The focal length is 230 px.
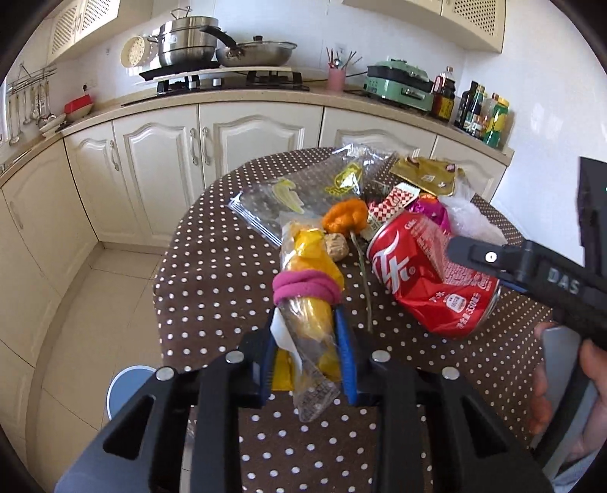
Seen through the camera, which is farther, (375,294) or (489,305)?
(375,294)

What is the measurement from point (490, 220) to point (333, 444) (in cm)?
41.1

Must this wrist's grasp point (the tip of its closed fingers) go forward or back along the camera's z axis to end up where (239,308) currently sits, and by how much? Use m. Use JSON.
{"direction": "forward", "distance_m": 0.021}

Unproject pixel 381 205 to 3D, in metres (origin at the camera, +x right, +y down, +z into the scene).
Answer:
(0.079, -0.049, 0.230)

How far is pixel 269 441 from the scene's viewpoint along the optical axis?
9.2 centimetres

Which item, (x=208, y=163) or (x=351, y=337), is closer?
(x=351, y=337)

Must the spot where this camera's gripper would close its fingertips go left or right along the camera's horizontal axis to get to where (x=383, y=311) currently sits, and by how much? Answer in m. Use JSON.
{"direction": "right", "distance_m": 0.056}

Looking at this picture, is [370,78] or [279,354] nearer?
[279,354]

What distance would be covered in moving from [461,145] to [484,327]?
78.5 cm

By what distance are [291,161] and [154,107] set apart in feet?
2.073

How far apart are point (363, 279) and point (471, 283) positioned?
0.084m

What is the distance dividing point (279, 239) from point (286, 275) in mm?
84

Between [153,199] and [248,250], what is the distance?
895 millimetres

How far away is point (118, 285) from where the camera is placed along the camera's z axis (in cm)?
88.7

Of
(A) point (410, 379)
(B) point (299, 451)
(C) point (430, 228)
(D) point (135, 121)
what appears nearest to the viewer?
(A) point (410, 379)

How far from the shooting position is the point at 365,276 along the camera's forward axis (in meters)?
0.180

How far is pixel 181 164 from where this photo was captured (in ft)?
2.370

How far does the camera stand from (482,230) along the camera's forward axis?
0.638ft

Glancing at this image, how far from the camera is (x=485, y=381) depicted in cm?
11.7

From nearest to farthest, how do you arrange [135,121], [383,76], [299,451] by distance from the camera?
[299,451] < [135,121] < [383,76]

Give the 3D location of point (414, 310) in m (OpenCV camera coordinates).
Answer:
(0.074, 0.039, 0.143)

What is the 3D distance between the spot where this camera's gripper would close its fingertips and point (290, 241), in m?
0.044

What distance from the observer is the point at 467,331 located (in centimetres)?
12.2

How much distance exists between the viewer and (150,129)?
1.998 feet

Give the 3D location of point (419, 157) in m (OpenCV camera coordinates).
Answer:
(0.208, -0.173, 0.365)

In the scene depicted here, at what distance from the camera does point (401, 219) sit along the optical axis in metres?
0.162

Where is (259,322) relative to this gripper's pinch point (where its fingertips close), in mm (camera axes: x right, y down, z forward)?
(-30, 11, 15)
